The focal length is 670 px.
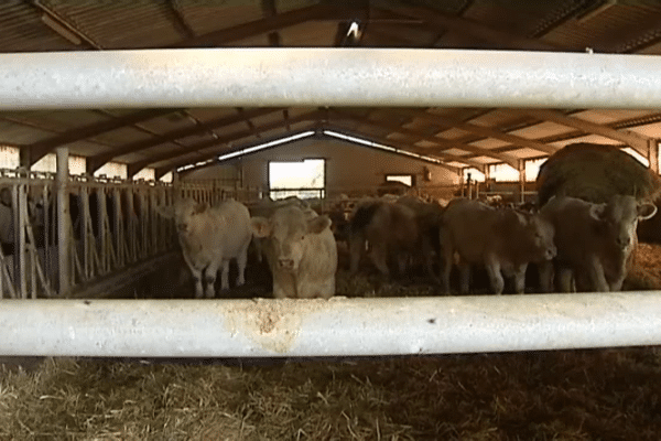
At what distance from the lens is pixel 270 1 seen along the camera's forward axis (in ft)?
36.2

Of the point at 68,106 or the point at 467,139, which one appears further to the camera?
the point at 467,139

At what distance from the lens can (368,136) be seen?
31.4m

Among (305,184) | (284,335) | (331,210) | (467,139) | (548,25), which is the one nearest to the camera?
(284,335)

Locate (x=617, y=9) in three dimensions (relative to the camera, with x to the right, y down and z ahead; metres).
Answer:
(3.91, -2.87, 9.14)

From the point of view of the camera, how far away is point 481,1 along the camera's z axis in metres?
10.5

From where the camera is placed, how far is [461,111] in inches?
773

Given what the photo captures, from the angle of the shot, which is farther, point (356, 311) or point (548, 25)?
point (548, 25)

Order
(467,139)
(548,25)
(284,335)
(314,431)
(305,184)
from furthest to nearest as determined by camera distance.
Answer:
(305,184) > (467,139) > (548,25) > (314,431) > (284,335)

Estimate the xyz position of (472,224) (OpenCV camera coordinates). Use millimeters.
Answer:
(1883, 51, 8930)

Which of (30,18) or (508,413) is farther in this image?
(30,18)

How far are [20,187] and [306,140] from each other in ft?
85.3

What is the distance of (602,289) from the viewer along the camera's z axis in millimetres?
7070

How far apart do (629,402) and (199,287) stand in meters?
6.71

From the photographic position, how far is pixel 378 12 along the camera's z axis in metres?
12.4

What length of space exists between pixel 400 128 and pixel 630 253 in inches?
744

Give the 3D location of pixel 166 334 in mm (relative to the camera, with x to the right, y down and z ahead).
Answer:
(-283, 198, 1163)

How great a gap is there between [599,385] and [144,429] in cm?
265

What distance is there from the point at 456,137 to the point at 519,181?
2.88 meters

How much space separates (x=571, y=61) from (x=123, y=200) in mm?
13004

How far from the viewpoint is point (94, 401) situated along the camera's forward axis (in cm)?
334

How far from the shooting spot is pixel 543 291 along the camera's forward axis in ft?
26.8

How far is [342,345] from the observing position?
117cm
